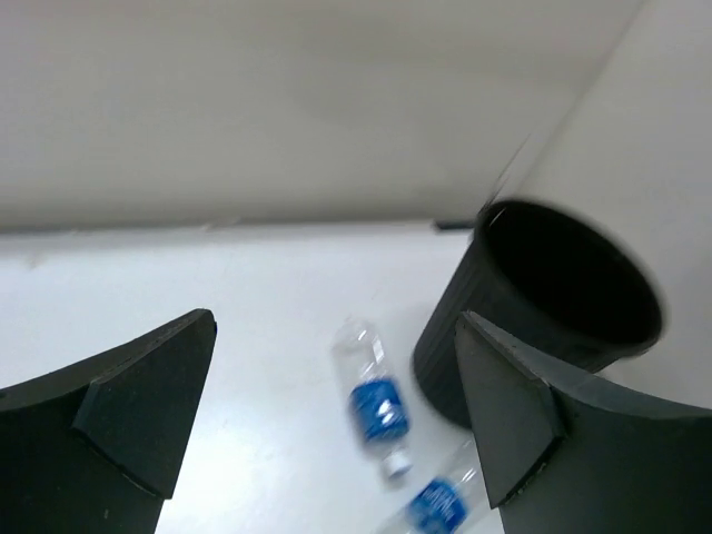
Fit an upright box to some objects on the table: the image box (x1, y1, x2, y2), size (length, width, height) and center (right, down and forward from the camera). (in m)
- clear plastic bottle: [334, 320, 412, 478], [0.238, 0.076, 0.059], [0.022, 0.163, 0.600] m

